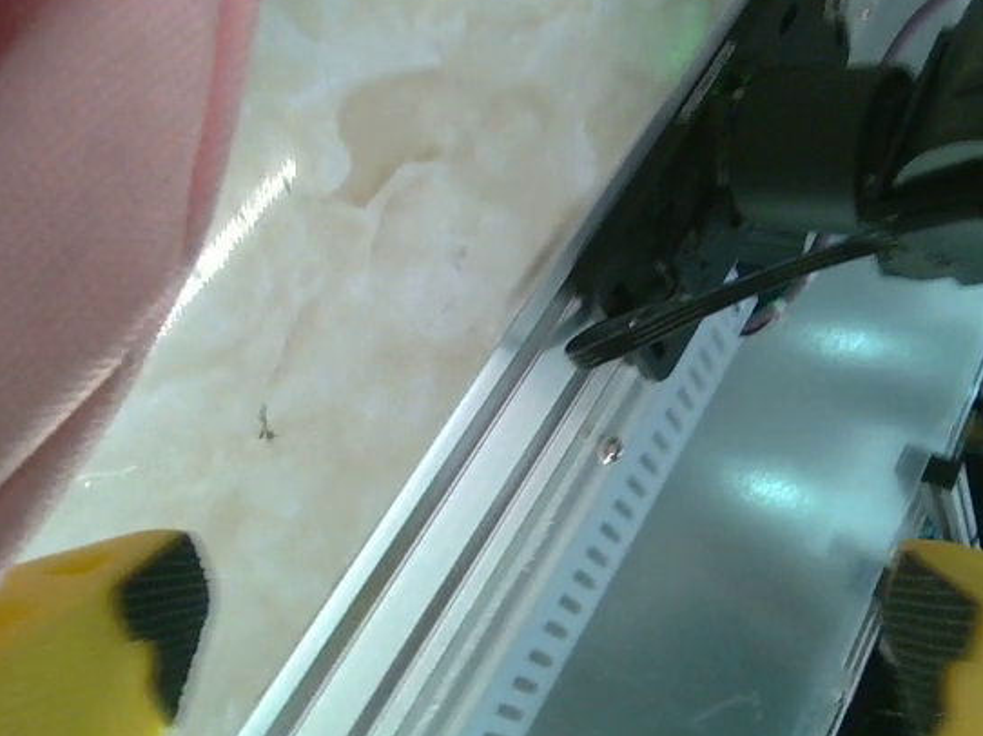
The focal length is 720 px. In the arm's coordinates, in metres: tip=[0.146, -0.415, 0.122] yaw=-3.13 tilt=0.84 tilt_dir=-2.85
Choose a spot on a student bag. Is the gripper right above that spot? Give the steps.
Student bag: at (78, 164)
Going straight down, the gripper lands at: (210, 383)
Offset right in the picture ≈ -0.022 m
Offset up in the picture ≈ 0.051 m
Picture right, in the arm's axes = (cos(yaw), sin(yaw)) = (cos(-3.13), sin(-3.13)) = (-1.000, -0.012)
Picture up, in the arm's axes = (-sin(yaw), cos(yaw)) = (0.012, -1.000)
Move = offset right × picture right + offset up × picture up = -0.022 × (-1.000, -0.012) + 0.051 × (0.012, -1.000) = (0.023, -0.051) m
Goal = tip + move = (0.146, -0.415) + (0.023, -0.051) = (0.169, -0.466) m
Distance to move = √(0.023² + (-0.051)²) = 0.056 m
Lined up (within 0.02 m)? 0.056 ≥ 0.02, so no
